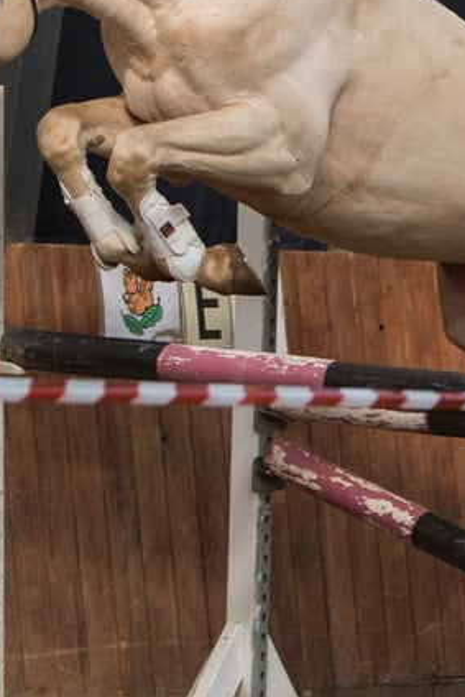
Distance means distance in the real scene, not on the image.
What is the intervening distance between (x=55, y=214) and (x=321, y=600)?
363 centimetres

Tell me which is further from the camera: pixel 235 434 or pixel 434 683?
pixel 434 683

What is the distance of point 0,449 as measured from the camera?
10.2 metres

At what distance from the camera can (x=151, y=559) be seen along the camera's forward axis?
11.8 m

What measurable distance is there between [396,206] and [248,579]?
2.33 m

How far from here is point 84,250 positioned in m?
11.8

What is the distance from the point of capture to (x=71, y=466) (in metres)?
11.6

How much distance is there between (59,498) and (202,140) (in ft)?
10.8

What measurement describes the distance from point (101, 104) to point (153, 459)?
3.12 meters

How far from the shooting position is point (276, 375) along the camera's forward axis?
27.4 feet

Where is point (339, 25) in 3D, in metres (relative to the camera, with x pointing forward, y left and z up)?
(8.84, -0.24, 0.73)

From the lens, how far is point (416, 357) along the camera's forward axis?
1329cm

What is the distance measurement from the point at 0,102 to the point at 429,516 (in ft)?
5.01

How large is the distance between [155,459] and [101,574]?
48 centimetres

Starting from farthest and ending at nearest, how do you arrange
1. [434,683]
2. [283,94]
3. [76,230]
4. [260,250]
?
[76,230]
[434,683]
[260,250]
[283,94]

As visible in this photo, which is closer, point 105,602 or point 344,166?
point 344,166

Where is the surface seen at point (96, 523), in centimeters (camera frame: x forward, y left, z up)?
(1162, 40, -52)

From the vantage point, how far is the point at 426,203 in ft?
29.9

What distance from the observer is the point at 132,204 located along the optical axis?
841 cm

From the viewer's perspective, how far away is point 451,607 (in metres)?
13.2

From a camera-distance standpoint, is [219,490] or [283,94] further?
[219,490]

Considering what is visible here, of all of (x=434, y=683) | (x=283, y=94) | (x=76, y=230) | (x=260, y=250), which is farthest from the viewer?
(x=76, y=230)

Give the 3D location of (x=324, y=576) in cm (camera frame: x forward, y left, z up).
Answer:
(1263, -30, -73)
